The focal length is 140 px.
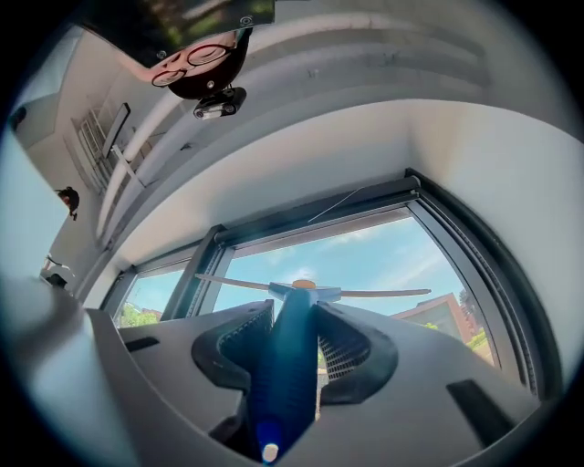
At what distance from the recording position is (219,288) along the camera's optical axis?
0.46m

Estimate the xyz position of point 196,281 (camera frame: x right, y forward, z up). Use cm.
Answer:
(-33.6, 40.4, -16.2)

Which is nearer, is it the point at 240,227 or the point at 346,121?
the point at 346,121

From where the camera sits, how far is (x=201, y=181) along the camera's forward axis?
0.47 metres

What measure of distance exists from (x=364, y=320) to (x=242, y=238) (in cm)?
50.7

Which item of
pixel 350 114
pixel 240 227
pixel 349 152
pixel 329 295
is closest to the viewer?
pixel 329 295

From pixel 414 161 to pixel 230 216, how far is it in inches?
30.95

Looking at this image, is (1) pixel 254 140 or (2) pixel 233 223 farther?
(2) pixel 233 223

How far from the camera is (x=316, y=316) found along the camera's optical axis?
0.10m

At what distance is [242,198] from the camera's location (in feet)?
1.75

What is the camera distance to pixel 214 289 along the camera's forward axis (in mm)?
437

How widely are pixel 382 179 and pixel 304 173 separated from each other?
309 mm

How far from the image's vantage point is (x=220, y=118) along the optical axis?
468 mm

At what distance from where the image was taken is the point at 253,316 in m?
0.08

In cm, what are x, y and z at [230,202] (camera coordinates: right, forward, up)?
(-26.8, 54.3, 13.7)

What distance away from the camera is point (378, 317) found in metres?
0.07

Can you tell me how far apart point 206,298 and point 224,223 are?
35.7cm
